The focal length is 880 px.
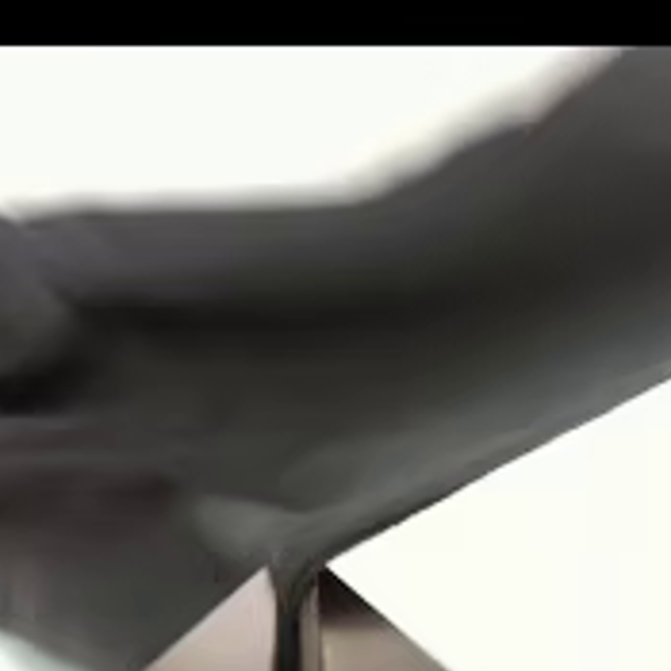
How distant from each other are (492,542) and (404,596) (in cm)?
6.0

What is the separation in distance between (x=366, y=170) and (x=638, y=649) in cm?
26.8

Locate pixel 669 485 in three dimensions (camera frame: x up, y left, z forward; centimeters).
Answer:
(-6.6, -14.6, 39.0)

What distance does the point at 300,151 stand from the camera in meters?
0.49

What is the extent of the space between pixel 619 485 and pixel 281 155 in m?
0.25

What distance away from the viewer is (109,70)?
55.6 centimetres

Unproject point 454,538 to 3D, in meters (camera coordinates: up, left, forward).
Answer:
(-0.104, -0.061, 0.445)

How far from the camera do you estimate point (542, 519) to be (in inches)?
16.58

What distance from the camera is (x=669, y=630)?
0.39 m

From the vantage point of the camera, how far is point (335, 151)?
480 mm

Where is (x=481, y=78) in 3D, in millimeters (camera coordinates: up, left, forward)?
(121, -69, 436)

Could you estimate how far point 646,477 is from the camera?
15.55 inches

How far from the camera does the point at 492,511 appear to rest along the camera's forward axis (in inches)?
17.10

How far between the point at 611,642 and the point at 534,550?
2.08 inches

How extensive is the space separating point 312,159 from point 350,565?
22.3 centimetres

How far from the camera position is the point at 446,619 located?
447 mm

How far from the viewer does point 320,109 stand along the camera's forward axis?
1.595ft

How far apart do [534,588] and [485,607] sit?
2.9 centimetres
